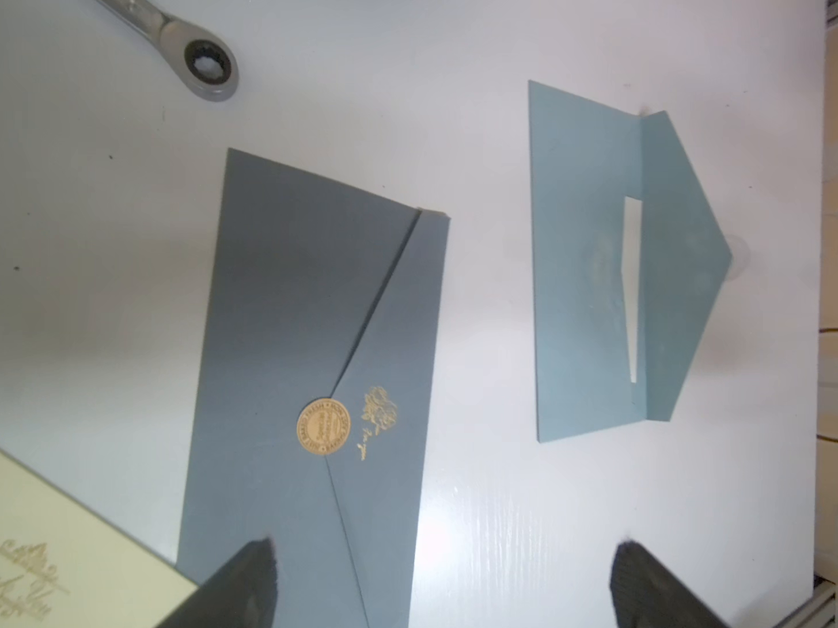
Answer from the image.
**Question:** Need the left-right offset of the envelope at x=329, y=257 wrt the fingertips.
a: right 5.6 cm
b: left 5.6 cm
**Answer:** b

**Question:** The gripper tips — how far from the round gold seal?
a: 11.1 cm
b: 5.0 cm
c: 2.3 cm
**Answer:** a

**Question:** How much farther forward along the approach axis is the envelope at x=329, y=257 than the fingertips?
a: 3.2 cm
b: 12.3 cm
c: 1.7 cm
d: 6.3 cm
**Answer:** b

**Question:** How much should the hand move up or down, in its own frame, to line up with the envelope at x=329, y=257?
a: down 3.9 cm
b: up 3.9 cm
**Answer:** b

